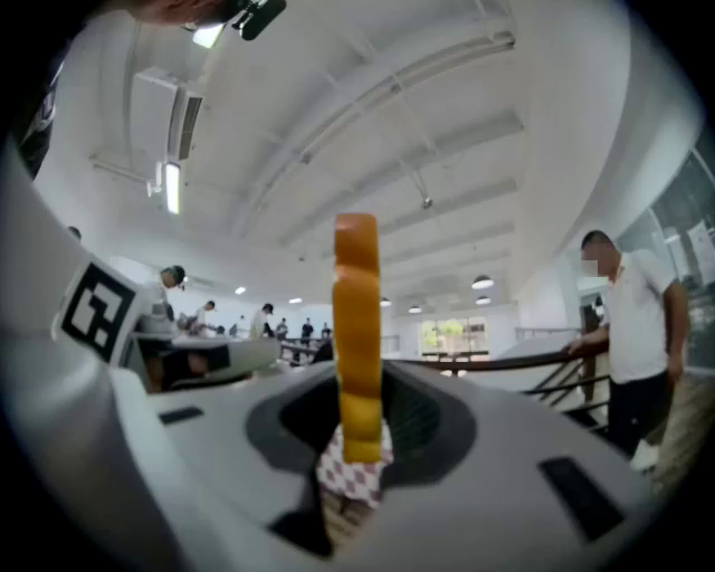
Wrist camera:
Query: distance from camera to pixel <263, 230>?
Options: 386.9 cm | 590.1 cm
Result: 386.9 cm
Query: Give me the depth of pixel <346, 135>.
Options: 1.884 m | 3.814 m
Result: 1.884 m
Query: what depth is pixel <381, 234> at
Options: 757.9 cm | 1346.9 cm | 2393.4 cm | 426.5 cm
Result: 426.5 cm
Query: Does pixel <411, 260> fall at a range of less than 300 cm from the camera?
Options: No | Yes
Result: No
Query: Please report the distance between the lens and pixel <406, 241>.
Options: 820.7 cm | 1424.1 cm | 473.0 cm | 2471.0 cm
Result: 473.0 cm
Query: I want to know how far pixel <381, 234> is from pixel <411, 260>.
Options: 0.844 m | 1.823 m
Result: 1.823 m
